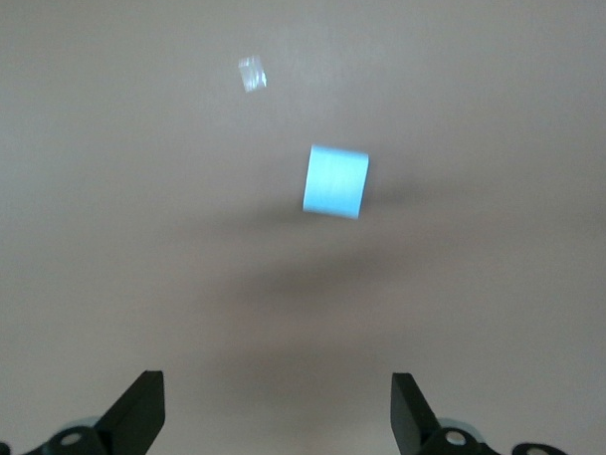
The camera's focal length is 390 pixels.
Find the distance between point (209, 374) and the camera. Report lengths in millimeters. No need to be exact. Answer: 520
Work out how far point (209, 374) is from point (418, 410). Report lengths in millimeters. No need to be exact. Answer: 457
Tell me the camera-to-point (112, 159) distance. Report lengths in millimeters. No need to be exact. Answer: 448
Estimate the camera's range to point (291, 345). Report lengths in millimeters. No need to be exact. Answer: 507
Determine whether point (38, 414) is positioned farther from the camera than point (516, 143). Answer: yes
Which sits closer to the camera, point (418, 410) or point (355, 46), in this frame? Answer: point (418, 410)
